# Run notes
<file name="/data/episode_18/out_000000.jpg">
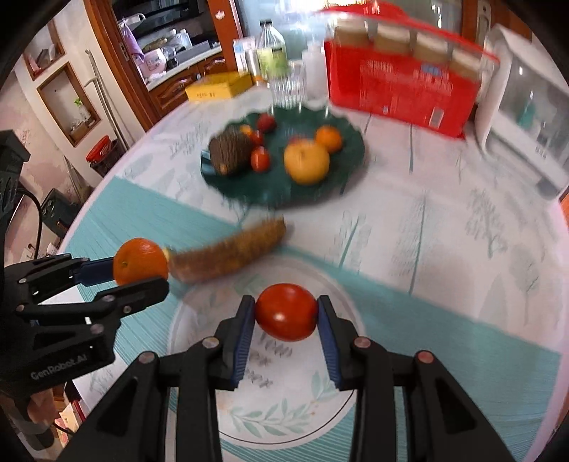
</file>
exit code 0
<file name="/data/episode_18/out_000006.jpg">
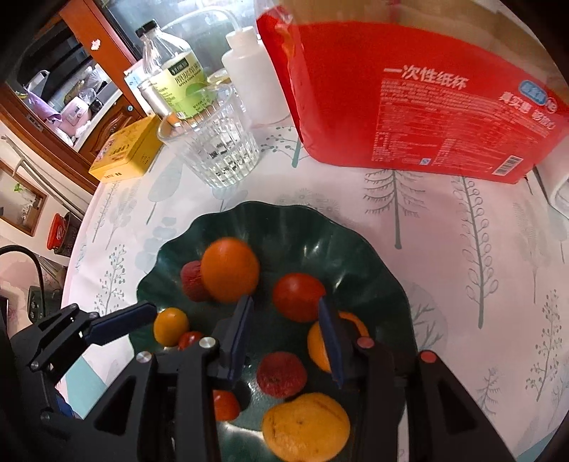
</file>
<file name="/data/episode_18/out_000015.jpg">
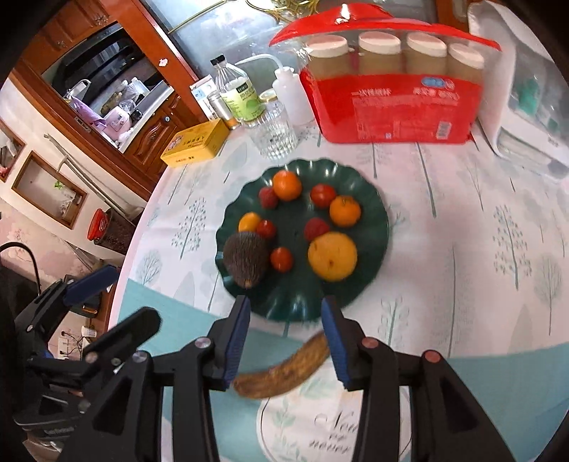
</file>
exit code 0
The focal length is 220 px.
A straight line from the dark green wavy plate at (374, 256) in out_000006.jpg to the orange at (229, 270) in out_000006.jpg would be 97 millimeters long.
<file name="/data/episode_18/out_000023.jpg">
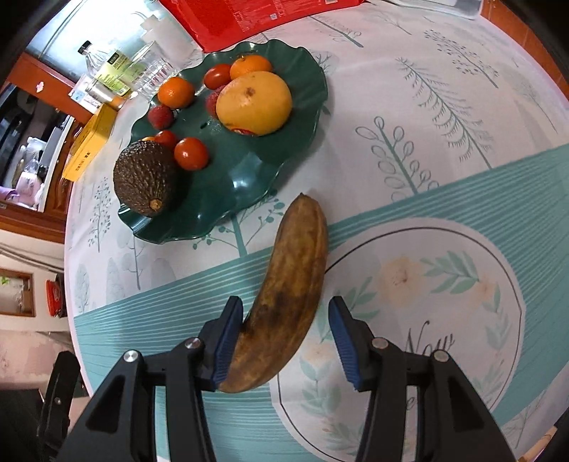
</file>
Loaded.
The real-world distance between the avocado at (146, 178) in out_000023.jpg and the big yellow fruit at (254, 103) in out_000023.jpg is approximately 95 millimeters.
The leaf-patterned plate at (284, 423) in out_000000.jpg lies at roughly 149 millimeters from the camera.
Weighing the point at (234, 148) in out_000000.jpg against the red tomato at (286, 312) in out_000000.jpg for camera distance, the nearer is the red tomato at (286, 312) in out_000000.jpg.
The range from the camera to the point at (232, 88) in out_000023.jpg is 116 millimeters.
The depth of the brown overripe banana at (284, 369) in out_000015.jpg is 209 millimeters.
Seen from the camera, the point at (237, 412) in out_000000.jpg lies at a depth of 158 millimeters.
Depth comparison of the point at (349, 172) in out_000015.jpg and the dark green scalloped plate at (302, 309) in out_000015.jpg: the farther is the point at (349, 172) in out_000015.jpg.
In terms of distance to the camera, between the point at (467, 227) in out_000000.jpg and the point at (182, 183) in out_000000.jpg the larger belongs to the point at (182, 183) in out_000000.jpg.
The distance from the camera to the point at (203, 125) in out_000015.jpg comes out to 468 millimeters.
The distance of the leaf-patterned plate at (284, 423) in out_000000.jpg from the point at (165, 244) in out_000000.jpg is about 254 millimeters.
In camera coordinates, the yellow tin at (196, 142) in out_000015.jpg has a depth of 438 millimeters.
